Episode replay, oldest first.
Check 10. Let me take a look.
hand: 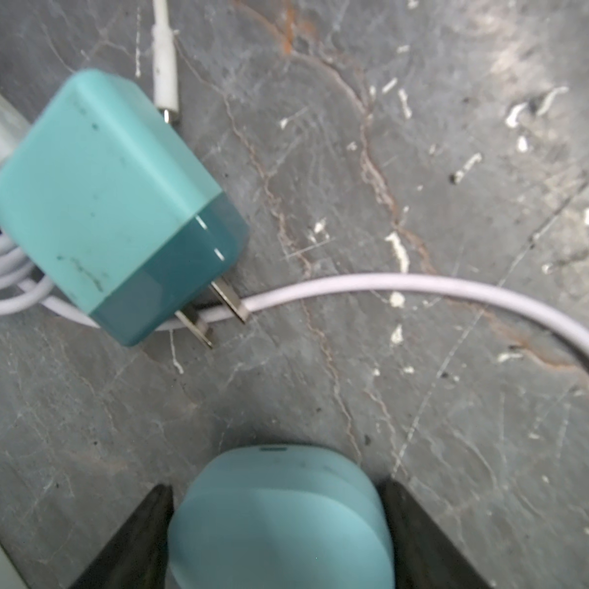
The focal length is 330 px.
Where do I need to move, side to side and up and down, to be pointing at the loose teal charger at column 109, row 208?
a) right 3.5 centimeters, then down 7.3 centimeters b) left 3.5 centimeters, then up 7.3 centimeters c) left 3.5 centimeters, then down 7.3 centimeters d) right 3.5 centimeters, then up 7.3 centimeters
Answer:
b
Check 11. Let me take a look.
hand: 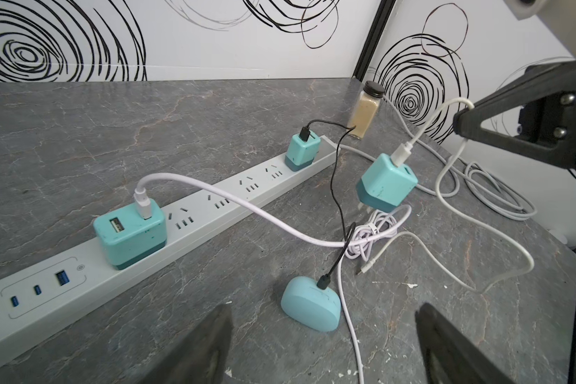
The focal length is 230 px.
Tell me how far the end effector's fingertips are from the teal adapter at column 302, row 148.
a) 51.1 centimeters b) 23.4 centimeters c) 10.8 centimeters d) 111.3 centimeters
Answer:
b
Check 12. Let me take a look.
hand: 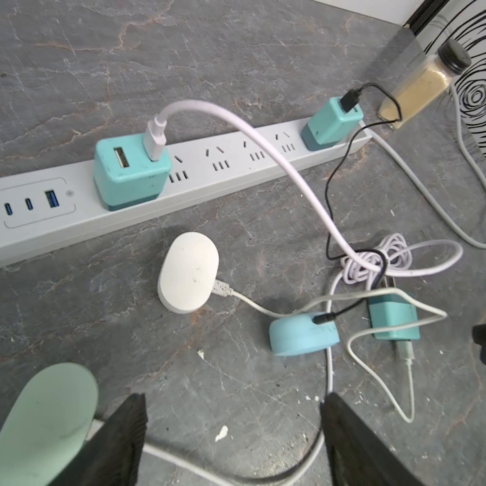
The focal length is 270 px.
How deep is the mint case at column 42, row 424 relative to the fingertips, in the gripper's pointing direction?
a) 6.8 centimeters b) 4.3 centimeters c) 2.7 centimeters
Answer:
c
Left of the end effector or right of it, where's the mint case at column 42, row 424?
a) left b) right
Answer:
a
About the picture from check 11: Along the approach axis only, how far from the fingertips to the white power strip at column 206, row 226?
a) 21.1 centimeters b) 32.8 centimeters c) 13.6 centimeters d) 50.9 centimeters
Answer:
c
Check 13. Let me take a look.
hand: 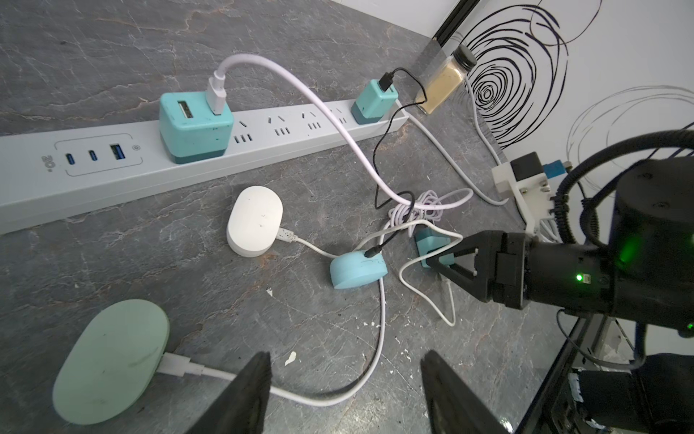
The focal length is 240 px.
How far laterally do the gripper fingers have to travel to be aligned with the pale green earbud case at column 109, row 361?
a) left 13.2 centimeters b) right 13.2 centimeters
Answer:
a
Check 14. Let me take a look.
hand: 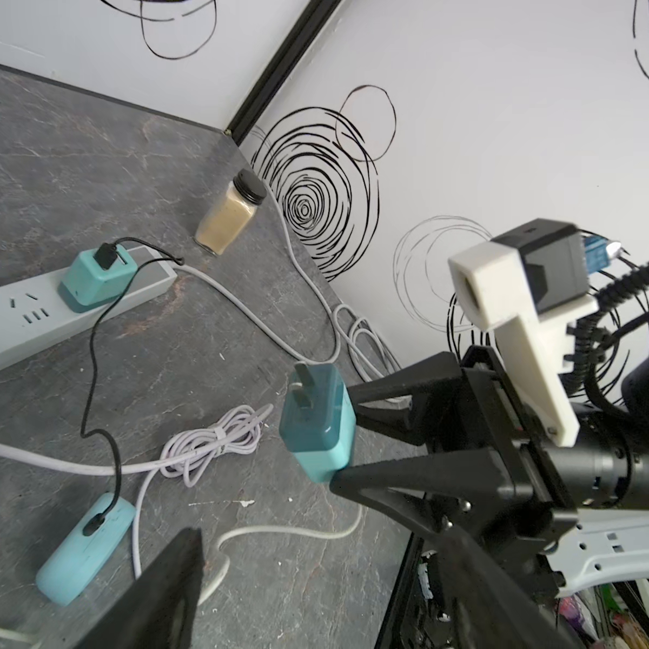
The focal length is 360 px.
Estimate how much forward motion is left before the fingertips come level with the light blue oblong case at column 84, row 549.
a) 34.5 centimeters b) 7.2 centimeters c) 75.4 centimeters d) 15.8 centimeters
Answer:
b
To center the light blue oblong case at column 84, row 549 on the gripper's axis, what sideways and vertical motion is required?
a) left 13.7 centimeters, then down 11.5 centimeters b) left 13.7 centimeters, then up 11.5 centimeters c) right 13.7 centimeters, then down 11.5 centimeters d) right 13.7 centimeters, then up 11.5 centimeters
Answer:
a
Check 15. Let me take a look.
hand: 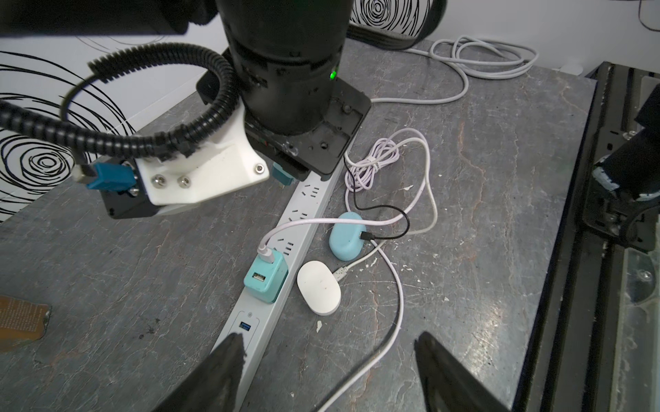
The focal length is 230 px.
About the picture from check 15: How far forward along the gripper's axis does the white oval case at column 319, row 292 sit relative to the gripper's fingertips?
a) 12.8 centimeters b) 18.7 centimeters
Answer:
a
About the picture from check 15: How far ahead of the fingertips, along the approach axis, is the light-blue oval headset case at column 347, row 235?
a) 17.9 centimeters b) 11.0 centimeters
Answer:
a
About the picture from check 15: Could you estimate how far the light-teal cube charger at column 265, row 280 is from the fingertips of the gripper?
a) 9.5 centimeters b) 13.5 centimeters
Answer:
b
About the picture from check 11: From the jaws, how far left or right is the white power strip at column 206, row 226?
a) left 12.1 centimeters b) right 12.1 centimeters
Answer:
a
